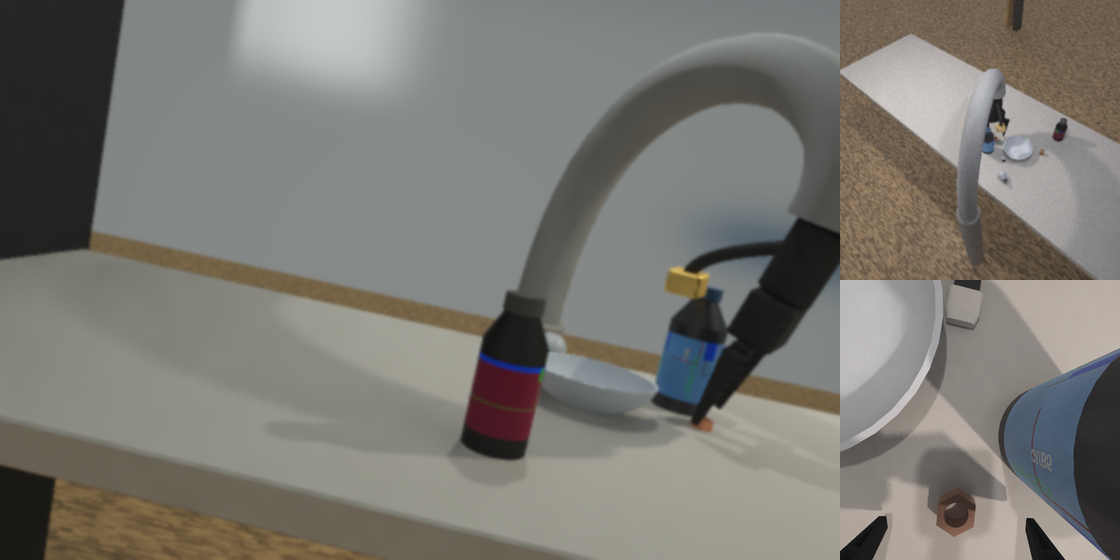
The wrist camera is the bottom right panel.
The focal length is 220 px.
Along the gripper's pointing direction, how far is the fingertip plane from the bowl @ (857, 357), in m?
0.03
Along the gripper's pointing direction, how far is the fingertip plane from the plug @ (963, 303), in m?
0.04
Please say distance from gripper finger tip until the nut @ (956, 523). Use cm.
1
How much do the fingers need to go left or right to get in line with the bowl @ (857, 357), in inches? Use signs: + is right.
-2
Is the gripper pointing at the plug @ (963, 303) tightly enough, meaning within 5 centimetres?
no
